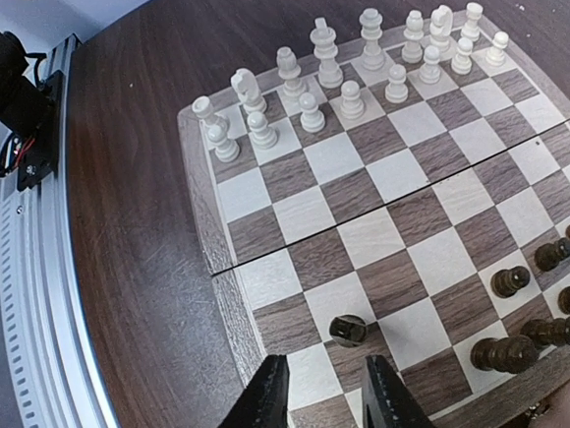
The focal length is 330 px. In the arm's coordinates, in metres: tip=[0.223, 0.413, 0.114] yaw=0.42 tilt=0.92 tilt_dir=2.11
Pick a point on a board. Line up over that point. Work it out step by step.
Board: pixel (389, 229)
Going straight down, the gripper lands at: (345, 366)
Error right in the image ≈ 0.027 m
Error up in the image ≈ 0.073 m
Image right, in the arm's axes = (cos(yaw), sin(yaw)) = (cos(0.42), sin(0.42)) = (0.913, 0.408)
Image up, in the arm's axes = (-sin(yaw), cos(yaw)) = (-0.408, 0.913)
Move = error right · image right + error up · image up = 0.027 · (0.913, 0.408) + 0.073 · (-0.408, 0.913) = (-0.005, 0.078) m
Goal = tip + move = (0.223, 0.413) + (-0.005, 0.078) = (0.218, 0.491) m
Length of the move = √((-0.005)² + 0.078²) = 0.078 m
Lined up to begin with (within 0.02 m)? 0.078 ≥ 0.02, so no
